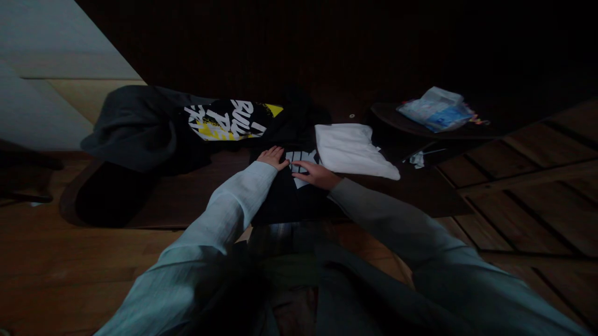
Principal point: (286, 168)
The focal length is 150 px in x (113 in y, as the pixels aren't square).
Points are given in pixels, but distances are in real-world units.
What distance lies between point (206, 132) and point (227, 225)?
337mm

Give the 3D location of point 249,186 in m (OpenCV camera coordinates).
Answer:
(-0.082, 0.053, 0.324)

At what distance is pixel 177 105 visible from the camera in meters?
0.387

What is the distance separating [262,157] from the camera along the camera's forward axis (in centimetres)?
42.5

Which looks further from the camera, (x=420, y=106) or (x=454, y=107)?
(x=420, y=106)

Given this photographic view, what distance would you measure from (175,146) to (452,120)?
707 mm

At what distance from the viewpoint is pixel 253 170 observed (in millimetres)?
368

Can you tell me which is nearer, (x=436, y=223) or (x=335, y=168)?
(x=436, y=223)

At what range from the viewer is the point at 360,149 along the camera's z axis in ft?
1.567

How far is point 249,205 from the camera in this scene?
30.0cm

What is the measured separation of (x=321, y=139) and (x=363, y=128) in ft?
0.667

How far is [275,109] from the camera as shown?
1.352 feet

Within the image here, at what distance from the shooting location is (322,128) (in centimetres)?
51.5

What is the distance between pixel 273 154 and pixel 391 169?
365 mm

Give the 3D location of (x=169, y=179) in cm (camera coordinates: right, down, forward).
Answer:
(-30.7, 3.8, 38.2)

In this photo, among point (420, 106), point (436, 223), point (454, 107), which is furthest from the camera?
point (420, 106)

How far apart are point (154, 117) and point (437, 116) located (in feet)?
2.302

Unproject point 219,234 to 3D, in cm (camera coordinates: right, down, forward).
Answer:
(-10.9, 14.3, 23.9)

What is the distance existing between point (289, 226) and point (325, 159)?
33.3 centimetres

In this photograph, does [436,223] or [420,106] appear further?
[420,106]

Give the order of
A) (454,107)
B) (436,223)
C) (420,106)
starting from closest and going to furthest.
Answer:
(436,223)
(454,107)
(420,106)

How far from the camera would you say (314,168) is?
33.1cm

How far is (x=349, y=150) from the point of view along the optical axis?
0.465 metres
